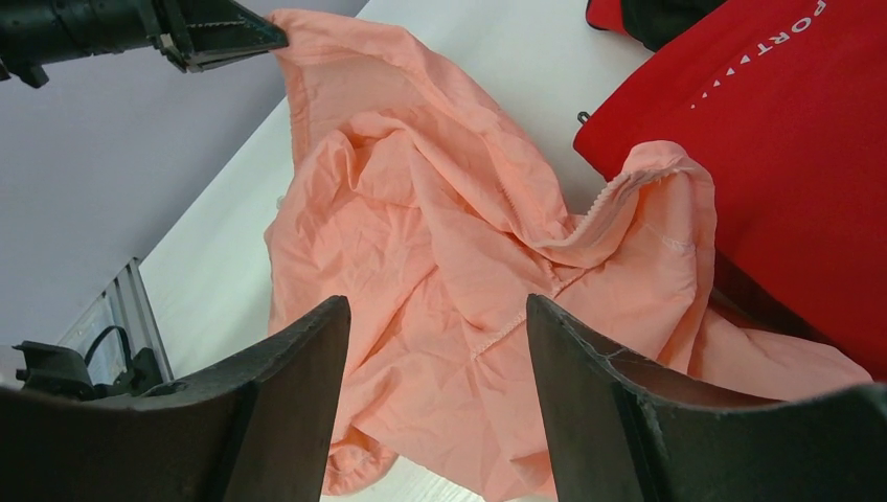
end effector to the fabric at pixel (758, 91) axial - 13.3 cm
the paler pink garment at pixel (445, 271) along-axis offset from the fingertips - 11.1 cm
the fabric at pixel (758, 91) sideways distance from gripper - 16.9 cm to the right
the paler pink garment left-right offset from the jaws - 0.4 cm to the right
